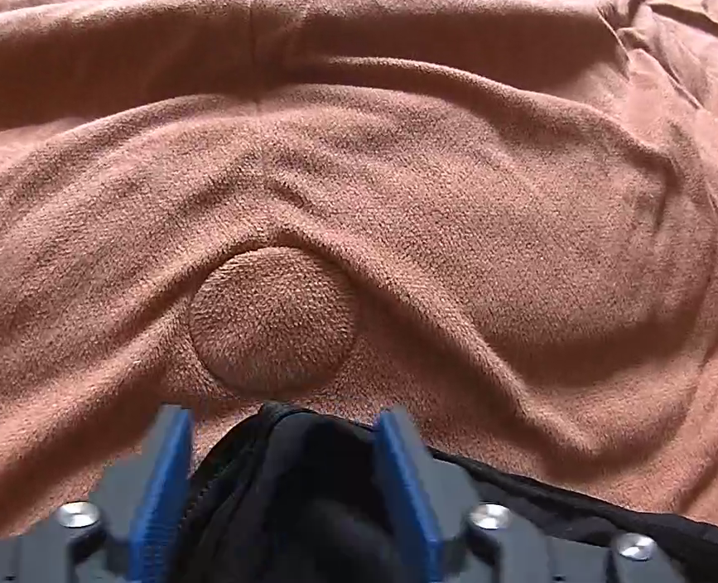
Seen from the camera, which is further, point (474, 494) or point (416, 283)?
point (416, 283)

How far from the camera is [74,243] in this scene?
0.522 ft

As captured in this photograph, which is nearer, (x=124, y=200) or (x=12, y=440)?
(x=12, y=440)

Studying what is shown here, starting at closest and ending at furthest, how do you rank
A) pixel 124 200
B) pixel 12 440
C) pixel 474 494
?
1. pixel 474 494
2. pixel 12 440
3. pixel 124 200

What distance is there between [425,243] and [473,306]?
0.092ft

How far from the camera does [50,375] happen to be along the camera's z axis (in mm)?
144

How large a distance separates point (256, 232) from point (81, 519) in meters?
0.120

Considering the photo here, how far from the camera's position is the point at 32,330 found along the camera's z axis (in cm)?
14.7

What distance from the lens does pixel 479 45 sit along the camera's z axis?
0.232 meters

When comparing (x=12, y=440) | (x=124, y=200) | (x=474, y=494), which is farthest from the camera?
(x=124, y=200)

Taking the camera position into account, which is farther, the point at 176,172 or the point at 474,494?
the point at 176,172

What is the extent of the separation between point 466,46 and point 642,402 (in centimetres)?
18.1

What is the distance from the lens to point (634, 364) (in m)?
0.186

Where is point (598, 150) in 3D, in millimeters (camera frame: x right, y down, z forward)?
(114, -64, 215)

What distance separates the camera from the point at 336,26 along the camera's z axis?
21.7 cm

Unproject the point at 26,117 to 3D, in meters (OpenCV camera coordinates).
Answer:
(-0.149, -0.081, 0.187)

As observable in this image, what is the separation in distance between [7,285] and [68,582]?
0.433 feet

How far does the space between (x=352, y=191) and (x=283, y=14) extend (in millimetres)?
102

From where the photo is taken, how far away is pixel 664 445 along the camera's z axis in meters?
0.177

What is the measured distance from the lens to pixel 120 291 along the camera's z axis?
158 millimetres

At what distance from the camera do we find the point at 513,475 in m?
0.157

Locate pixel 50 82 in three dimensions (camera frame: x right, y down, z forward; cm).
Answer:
(-13.9, -9.8, 19.0)

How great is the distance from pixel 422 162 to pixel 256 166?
2.58 inches
